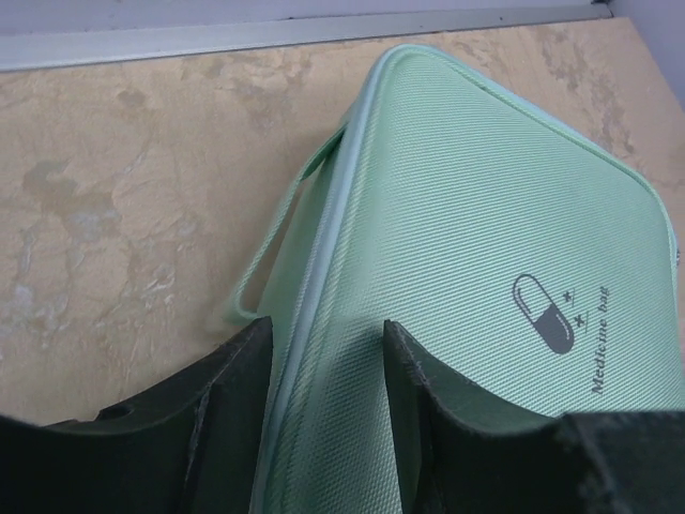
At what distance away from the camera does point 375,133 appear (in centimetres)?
16.9

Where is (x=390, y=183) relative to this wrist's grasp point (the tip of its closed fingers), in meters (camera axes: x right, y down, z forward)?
(0.024, -0.055, 0.016)

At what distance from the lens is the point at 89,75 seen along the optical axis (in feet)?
0.738

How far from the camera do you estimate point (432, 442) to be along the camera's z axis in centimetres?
7.1

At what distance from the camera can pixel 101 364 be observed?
7.46 inches

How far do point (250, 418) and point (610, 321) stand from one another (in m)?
0.170

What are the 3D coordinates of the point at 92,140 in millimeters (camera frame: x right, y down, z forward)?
(-134, -62, 216)

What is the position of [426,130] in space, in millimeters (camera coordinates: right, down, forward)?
(33, -56, 180)

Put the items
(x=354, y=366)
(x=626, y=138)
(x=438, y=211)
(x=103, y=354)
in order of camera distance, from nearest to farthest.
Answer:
1. (x=354, y=366)
2. (x=438, y=211)
3. (x=103, y=354)
4. (x=626, y=138)

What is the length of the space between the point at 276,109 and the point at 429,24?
0.663 feet

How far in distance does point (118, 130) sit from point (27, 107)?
4.1cm

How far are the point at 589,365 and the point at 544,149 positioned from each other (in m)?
0.107

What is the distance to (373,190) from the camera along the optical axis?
160mm

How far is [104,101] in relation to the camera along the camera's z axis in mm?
224

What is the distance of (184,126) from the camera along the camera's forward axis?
0.240m

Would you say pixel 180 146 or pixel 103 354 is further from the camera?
pixel 180 146

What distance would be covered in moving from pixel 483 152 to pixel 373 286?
3.45 inches

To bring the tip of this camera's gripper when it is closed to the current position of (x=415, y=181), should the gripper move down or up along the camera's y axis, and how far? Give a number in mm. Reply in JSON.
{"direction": "up", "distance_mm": 56}

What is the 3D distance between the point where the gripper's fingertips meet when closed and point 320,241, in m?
0.031

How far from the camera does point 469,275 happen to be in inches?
6.50

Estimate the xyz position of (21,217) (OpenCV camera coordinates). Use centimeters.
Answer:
(-15.3, -2.0, 19.2)

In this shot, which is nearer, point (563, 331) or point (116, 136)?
point (563, 331)

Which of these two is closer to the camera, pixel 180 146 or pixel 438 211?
pixel 438 211

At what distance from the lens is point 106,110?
0.223m

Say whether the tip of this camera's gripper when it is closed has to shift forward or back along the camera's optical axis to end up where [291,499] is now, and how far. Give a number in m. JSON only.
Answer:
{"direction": "back", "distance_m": 0.026}

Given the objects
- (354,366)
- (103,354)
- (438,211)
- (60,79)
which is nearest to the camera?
(354,366)

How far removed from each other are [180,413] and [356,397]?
78mm
